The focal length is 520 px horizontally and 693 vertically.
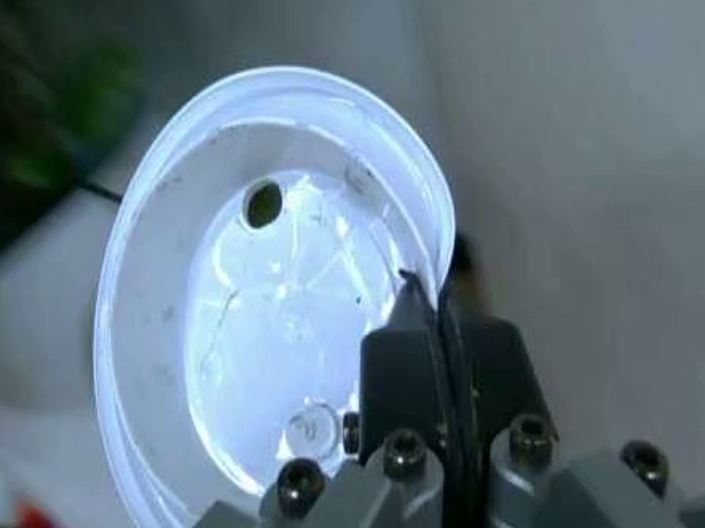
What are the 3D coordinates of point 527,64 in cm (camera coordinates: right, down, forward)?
(6.0, -5.1, 17.6)

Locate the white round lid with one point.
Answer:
[270, 305]

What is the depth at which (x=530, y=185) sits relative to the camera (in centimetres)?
20.2

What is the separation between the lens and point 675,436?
0.194 m

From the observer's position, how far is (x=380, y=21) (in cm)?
75.4

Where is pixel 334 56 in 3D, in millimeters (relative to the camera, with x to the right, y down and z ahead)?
(-26, -238, 810)

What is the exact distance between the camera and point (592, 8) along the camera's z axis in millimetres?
146

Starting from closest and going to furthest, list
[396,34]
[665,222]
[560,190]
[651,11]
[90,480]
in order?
1. [651,11]
2. [665,222]
3. [560,190]
4. [90,480]
5. [396,34]

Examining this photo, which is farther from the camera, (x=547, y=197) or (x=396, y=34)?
(x=396, y=34)

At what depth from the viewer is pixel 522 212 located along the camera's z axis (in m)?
0.215

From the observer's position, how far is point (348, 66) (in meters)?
0.809

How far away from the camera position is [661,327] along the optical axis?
17.5 cm

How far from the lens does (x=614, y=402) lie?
0.699 feet

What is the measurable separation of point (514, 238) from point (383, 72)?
23.51 inches

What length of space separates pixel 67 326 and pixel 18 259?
0.071m

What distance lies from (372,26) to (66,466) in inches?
23.21

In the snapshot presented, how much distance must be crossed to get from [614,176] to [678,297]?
0.038 metres

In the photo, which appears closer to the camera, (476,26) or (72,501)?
(476,26)
